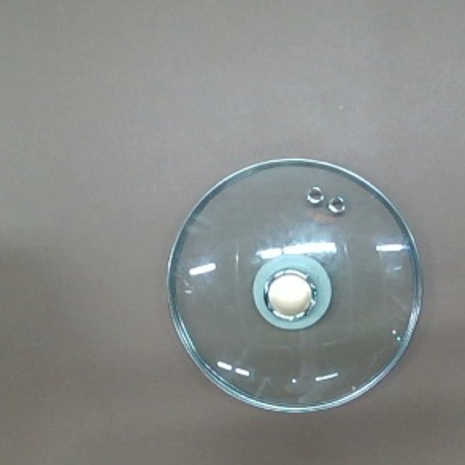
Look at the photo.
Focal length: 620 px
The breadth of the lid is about 9 inches.
